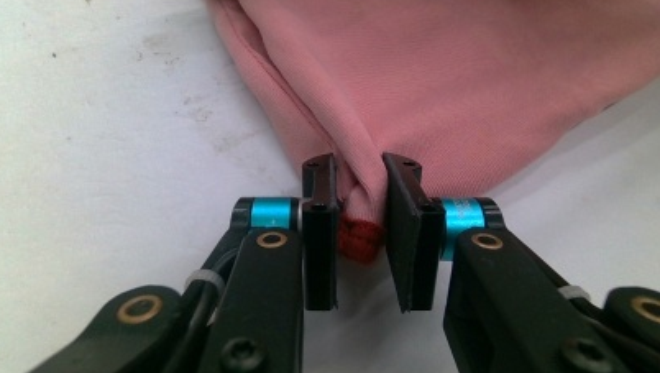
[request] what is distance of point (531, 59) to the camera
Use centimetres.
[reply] That's 15.4 centimetres.
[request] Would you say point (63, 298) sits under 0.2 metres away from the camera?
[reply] Yes.
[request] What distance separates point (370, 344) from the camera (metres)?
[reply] Approximately 0.094 metres.
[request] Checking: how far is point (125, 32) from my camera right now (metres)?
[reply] I'd say 0.153 metres.
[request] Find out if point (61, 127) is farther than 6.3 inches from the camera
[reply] No.
